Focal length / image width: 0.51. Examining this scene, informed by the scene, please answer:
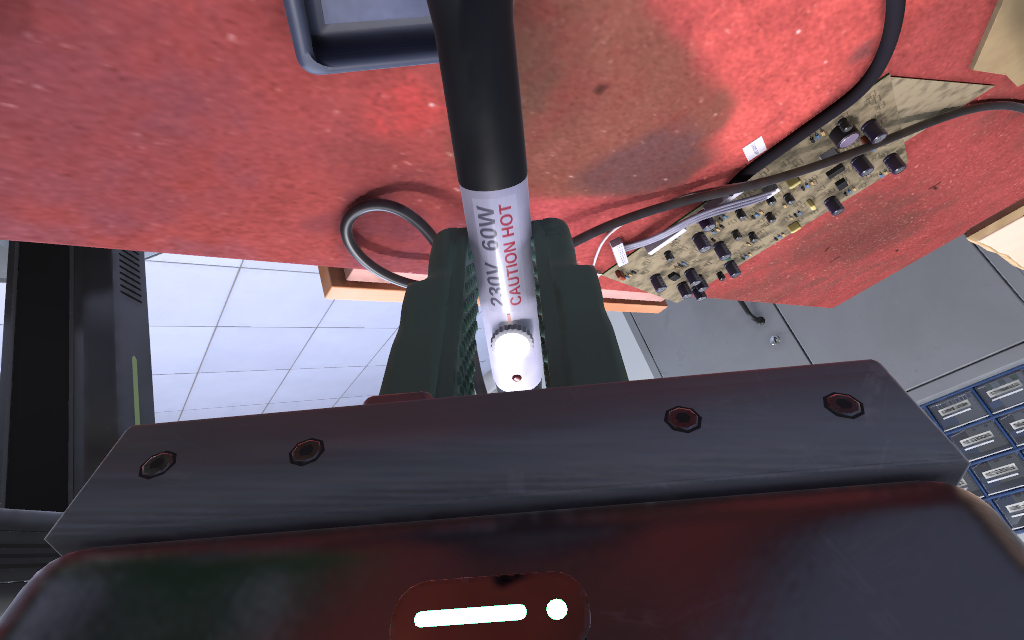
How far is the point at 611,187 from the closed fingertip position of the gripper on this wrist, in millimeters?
188

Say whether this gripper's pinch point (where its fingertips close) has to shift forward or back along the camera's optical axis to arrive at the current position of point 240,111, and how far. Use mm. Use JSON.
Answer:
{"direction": "forward", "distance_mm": 40}

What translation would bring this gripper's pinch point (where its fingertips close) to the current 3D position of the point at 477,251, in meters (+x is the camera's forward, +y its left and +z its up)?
(-0.015, 0.007, -0.001)

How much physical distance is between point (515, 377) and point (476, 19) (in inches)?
3.93

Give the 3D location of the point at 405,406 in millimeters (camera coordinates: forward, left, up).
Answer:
(78, 15, -13)

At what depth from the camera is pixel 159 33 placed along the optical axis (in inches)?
6.71

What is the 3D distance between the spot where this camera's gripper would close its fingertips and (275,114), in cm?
11.7

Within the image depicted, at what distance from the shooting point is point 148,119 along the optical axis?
7.63 inches

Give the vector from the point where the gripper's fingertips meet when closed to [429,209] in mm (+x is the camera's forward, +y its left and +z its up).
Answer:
(127, 42, 39)

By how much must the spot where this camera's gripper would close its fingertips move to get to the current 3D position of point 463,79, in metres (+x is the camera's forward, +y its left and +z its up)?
(-0.042, 0.008, 0.033)

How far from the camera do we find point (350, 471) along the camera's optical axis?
2.74 inches

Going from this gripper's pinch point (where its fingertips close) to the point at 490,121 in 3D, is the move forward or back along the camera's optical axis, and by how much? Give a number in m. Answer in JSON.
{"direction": "back", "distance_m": 0.037}

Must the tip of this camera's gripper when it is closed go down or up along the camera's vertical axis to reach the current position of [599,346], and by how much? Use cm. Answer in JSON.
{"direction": "down", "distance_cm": 2.5}

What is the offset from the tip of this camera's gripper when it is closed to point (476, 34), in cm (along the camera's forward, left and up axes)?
(-4.8, 0.5, 4.0)

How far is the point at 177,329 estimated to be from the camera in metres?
1.570

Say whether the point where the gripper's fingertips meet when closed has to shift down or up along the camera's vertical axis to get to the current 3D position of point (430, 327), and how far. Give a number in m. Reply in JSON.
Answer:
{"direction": "down", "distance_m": 0.022}

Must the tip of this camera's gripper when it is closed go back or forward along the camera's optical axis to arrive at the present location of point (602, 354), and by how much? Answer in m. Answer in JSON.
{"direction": "back", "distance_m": 0.060}

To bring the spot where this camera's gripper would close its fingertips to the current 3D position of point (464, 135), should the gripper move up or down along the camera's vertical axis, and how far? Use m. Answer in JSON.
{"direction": "up", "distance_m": 0.024}
